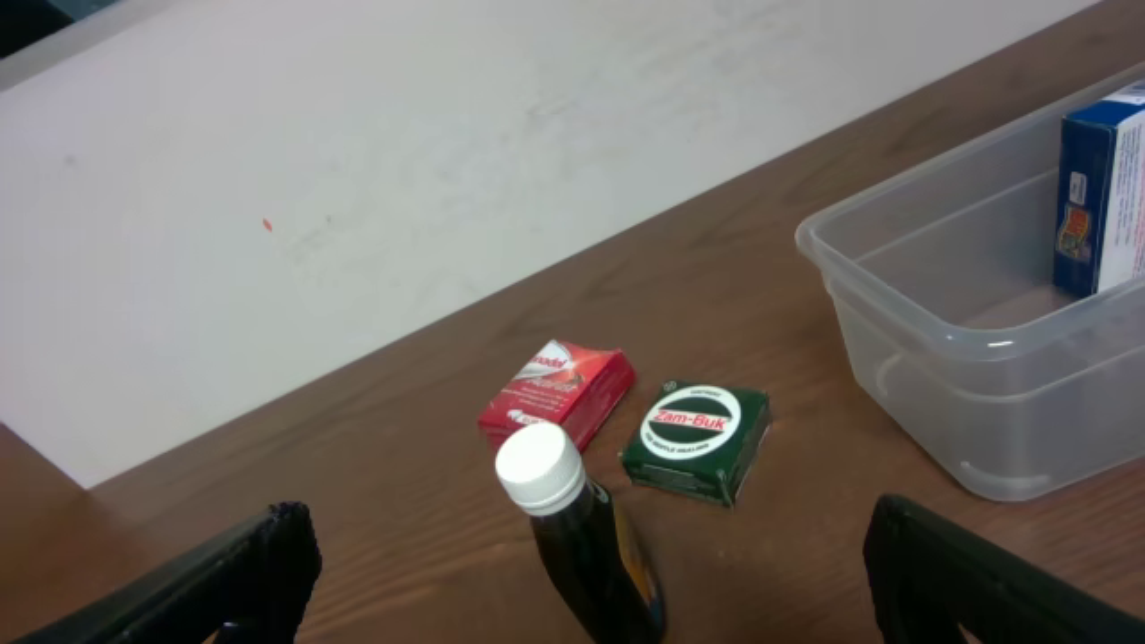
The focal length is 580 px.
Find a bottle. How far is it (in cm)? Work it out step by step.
Position in the image: (594, 560)
Edge pixels: (542, 561), (622, 517)
Size in pixels = sqrt((622 - 542)**2 + (561 - 517)**2) = 91 px
Real size ~ 3.6 cm
Depth = focal length * real size / size in pixels = 580 * 3.6 / 91 = 22.9 cm
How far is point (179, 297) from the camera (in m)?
0.601
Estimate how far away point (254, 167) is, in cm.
55.8
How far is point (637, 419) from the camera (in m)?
0.381
